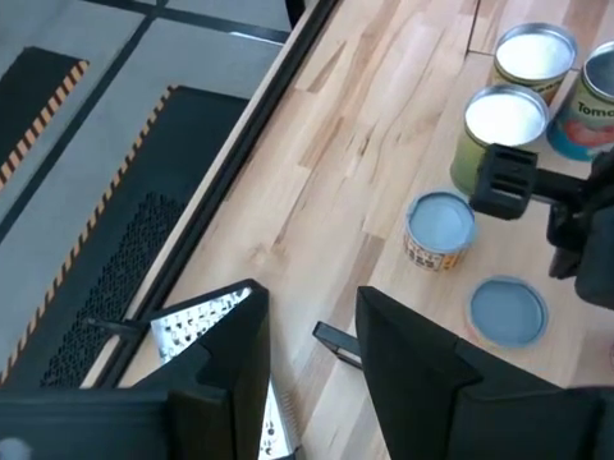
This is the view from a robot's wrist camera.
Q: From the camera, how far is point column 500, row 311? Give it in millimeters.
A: 406mm from the camera.
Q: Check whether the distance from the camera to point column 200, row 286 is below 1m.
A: yes
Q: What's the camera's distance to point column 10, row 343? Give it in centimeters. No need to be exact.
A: 151cm from the camera.
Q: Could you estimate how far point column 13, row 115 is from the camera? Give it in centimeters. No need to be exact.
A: The depth is 197cm.
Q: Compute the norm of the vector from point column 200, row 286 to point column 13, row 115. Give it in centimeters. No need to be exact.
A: They're about 209cm apart.
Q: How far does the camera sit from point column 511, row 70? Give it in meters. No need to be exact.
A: I'd say 0.40m.
